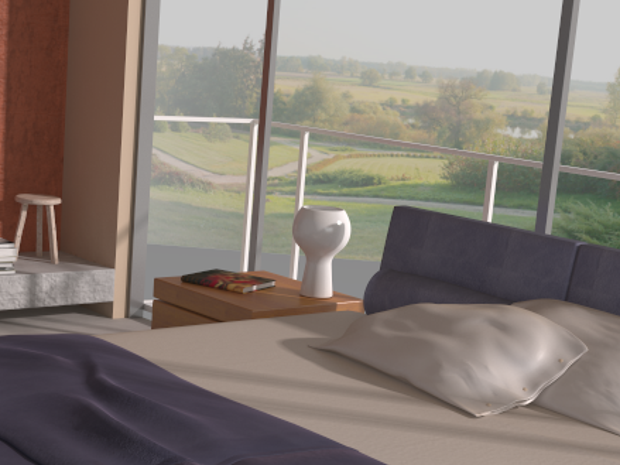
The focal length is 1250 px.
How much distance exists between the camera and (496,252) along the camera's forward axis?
425 centimetres

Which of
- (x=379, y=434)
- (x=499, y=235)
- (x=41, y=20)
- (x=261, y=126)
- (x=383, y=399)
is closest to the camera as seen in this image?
(x=379, y=434)

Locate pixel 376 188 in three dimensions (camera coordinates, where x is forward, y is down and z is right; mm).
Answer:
(23687, -813, 1247)

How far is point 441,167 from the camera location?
77.7 feet

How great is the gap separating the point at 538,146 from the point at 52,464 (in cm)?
2170

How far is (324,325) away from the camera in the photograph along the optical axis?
4.30 meters

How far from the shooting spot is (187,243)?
23744mm

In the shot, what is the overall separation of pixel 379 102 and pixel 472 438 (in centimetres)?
2055

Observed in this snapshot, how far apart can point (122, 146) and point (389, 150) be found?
17234mm

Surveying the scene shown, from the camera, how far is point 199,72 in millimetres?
23292

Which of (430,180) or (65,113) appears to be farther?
(430,180)

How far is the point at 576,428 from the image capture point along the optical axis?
3293 mm

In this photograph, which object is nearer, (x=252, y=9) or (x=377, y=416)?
(x=377, y=416)

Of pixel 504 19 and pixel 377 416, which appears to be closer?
pixel 377 416

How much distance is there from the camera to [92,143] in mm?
6774

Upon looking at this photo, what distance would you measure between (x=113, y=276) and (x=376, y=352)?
320 cm

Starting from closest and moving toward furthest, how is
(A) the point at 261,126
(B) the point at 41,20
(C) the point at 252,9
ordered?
(A) the point at 261,126, (B) the point at 41,20, (C) the point at 252,9

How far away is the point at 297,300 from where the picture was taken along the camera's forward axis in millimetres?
4723

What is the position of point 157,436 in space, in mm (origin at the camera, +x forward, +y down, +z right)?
(2839, 465, -349)

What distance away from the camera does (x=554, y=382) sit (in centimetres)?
349

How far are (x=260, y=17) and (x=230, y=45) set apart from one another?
743 millimetres

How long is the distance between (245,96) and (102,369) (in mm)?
20253

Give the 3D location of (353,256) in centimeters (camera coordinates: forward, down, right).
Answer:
(2386, 46, 83)
